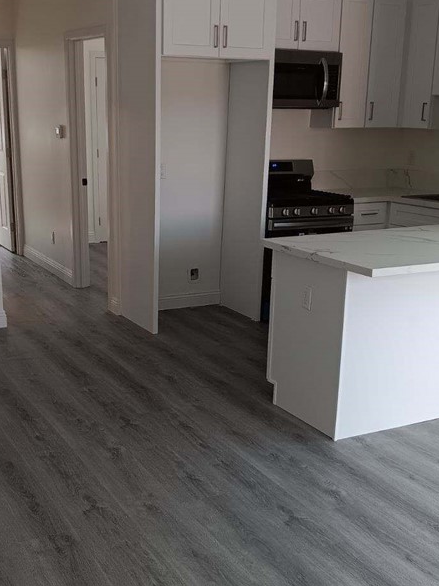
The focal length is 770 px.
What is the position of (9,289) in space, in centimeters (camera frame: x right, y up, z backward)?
(-186, 3, -672)

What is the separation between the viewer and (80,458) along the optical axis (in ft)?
11.8

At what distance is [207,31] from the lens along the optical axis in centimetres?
531

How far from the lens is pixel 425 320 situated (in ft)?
13.1

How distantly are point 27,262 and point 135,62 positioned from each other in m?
3.05

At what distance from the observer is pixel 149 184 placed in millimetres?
5403

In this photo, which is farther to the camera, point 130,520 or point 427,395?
point 427,395

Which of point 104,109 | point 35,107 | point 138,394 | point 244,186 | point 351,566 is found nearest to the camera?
point 351,566

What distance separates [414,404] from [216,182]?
9.36 feet

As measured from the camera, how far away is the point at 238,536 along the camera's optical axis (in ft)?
9.83

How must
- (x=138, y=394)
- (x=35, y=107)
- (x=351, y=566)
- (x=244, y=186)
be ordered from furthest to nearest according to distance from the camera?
(x=35, y=107) > (x=244, y=186) > (x=138, y=394) > (x=351, y=566)

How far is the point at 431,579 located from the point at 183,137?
4.14 m

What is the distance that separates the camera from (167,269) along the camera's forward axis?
6.25 m

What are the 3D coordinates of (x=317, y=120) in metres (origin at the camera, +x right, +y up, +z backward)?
(0.82, 1.45, -6.58)

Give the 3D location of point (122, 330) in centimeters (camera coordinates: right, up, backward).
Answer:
(-72, -28, -568)

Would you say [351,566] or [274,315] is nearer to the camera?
[351,566]

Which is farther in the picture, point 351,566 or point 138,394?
point 138,394

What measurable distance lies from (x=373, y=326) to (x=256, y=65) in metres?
2.81

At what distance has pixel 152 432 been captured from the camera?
3.92 meters

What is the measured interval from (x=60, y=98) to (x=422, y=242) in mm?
3698

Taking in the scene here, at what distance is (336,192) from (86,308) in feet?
7.60

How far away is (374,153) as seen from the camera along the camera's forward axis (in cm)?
709

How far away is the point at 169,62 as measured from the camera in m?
5.87
